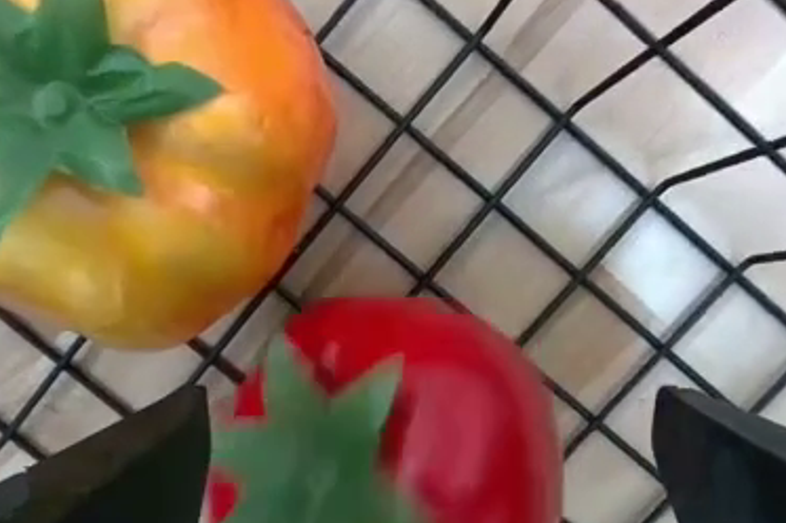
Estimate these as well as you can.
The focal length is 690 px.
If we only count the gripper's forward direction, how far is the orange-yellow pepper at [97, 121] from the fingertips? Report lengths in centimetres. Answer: 0.6 centimetres
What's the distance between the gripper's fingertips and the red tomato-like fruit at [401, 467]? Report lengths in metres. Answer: 0.012 metres
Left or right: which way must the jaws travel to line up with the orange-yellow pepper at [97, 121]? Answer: left
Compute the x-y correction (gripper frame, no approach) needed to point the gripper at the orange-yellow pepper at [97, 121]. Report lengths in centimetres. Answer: left by 5.1 centimetres / up by 4.5 centimetres
